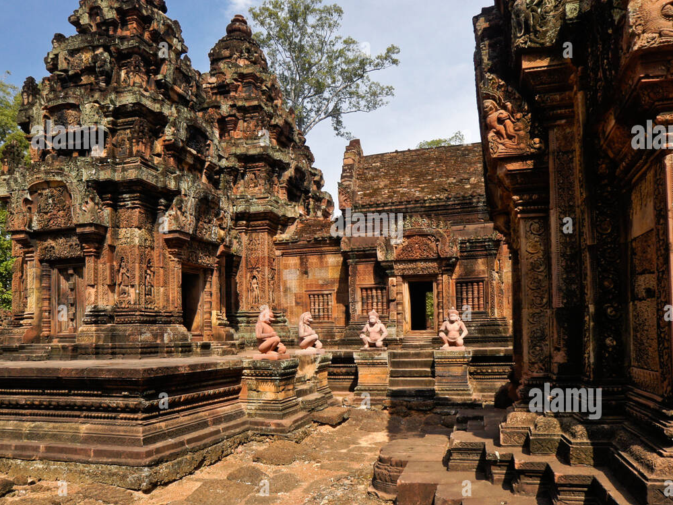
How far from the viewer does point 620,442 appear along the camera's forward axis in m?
3.08

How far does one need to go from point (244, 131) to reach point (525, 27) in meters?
13.0

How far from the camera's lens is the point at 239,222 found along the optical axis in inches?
607

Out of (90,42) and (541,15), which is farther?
(90,42)

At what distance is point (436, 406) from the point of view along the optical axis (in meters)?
10.5

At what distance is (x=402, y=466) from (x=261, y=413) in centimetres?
373

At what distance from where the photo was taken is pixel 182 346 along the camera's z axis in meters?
11.0

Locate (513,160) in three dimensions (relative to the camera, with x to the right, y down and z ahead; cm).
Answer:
(170, -88, 461)

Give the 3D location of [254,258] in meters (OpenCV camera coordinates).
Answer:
(-2.51, 0.19, 15.34)

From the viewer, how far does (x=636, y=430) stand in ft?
9.80

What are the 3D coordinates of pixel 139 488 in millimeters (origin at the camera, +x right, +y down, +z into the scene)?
(-2265, 2721, 5781)

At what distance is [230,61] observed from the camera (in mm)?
16424

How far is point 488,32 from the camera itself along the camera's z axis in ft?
17.8

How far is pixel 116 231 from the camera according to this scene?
11.0 meters

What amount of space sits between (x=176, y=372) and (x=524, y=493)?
492 centimetres

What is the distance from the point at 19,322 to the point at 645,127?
12949mm

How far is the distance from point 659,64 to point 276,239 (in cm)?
1425

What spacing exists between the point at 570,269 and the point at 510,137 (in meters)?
1.41

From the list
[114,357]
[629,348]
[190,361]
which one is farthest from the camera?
[114,357]

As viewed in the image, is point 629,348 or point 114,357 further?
point 114,357

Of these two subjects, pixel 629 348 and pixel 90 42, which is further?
pixel 90 42

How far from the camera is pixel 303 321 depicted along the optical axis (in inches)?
421

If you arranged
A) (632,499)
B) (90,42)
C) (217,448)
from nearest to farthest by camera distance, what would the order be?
(632,499)
(217,448)
(90,42)
